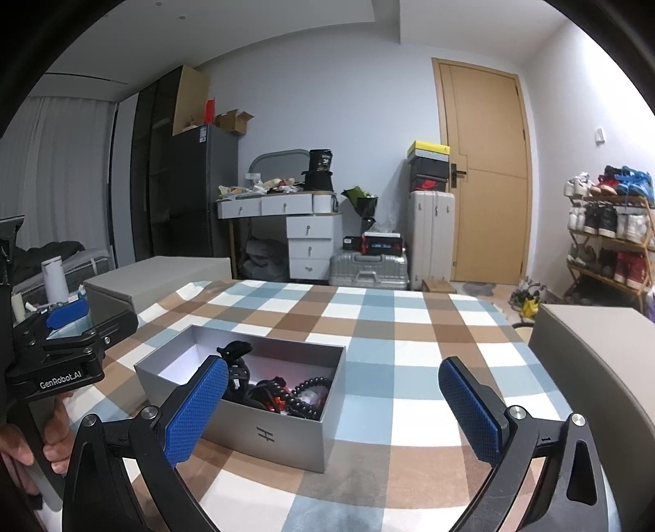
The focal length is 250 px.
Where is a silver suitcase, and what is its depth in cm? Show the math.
Pixel: (351, 268)
Opposite edges: (330, 268), (407, 272)
Size in pixels = √((407 - 330)² + (272 - 268)²) = 77 px
Actual size ≈ 46.3 cm
Depth = focal length · actual size / size in pixels = 250 · 46.3 / 77 = 150.3 cm
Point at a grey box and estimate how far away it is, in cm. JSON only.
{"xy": [294, 442], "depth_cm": 14.4}
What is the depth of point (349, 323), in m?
0.409
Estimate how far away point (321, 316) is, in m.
0.437
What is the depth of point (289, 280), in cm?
193.6
